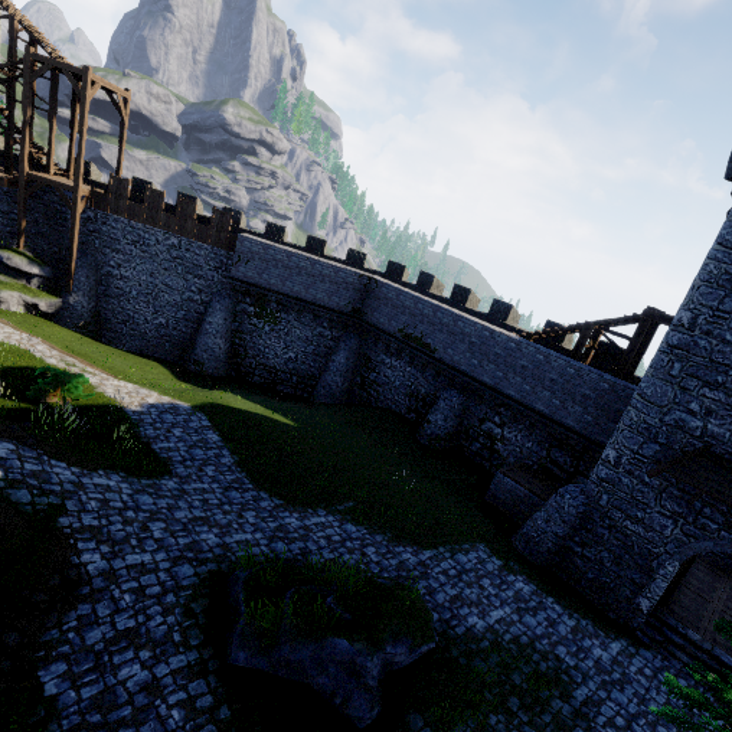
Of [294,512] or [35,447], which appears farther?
[294,512]

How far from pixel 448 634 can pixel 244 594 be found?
5796 millimetres

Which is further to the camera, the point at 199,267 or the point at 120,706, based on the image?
the point at 199,267

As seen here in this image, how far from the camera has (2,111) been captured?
96.9ft

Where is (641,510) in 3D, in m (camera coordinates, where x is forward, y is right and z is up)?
(14.63, 9.13, -4.79)

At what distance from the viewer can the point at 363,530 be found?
49.4ft

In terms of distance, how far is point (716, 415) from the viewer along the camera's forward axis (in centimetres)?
1334

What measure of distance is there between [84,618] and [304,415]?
1480cm

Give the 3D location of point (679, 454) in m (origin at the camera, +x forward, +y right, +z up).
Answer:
(13.96, 9.84, -2.79)

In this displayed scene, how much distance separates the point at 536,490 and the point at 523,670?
8.37 metres

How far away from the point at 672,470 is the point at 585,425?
541cm

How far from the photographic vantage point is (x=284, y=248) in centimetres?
2802

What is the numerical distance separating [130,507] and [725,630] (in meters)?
13.2

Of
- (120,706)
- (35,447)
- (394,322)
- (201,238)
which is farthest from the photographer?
(201,238)

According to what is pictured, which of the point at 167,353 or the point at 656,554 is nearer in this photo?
the point at 656,554

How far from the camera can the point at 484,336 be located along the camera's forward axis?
22.5 meters

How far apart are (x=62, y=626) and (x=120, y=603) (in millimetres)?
1042

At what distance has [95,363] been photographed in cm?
2306

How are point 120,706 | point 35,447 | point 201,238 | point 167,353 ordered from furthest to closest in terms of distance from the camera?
1. point 167,353
2. point 201,238
3. point 35,447
4. point 120,706

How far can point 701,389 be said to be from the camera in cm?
1365

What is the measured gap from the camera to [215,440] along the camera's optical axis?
58.3 feet

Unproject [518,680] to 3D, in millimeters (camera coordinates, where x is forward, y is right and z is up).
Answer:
(11311, 3954, -8186)

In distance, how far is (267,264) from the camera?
28312mm
